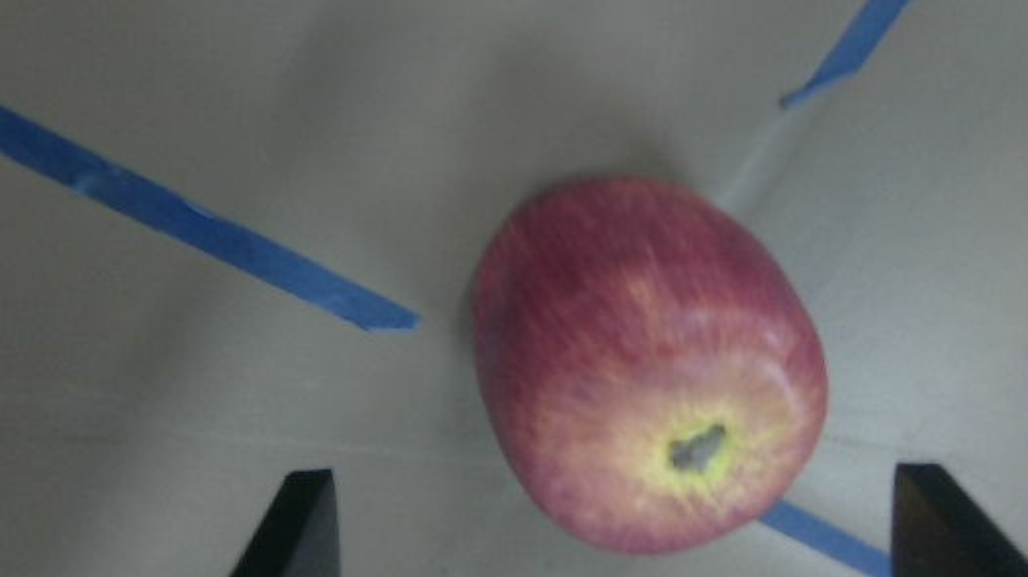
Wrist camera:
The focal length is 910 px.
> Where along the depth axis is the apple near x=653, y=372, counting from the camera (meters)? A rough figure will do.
Roughly 0.19 m.
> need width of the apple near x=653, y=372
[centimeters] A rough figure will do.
7 cm or so.
